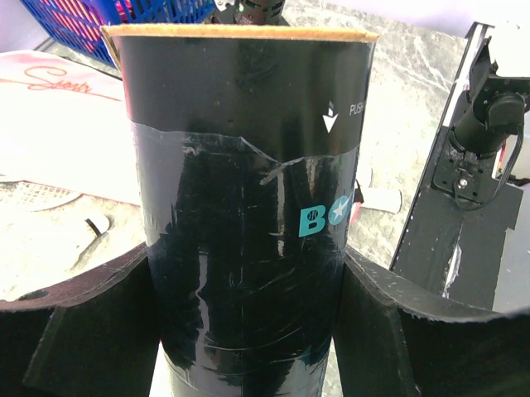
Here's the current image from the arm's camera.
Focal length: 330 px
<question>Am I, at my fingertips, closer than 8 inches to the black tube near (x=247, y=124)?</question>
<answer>Yes.</answer>
